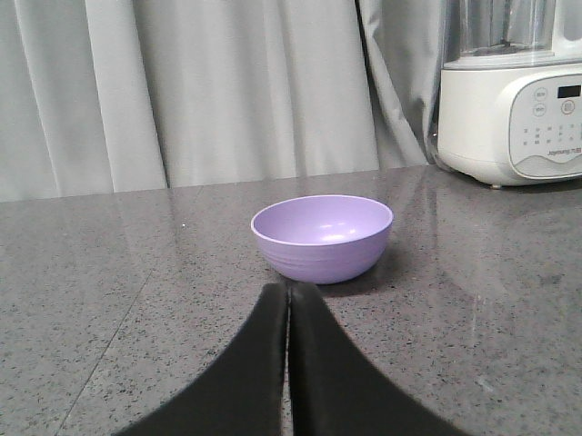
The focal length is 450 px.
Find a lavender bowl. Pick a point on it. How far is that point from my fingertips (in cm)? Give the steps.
Where the fingertips would meet: at (291, 315), depth: about 12.0 cm
Lavender bowl: at (306, 253), depth: about 37.0 cm
Forward = object depth - fingertip depth = 37.0 - 12.0 = 25.0 cm
Right of the fingertips: about 1.2 cm
Down from the fingertips: about 1.2 cm
Straight-line distance = sqrt(forward^2 + right^2 + down^2) = sqrt(25.0^2 + 1.2^2 + 1.2^2) = 25.1 cm
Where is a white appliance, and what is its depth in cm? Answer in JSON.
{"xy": [510, 111], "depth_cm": 56.7}
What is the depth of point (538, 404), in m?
0.26
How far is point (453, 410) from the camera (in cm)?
25.8
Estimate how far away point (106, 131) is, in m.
0.77
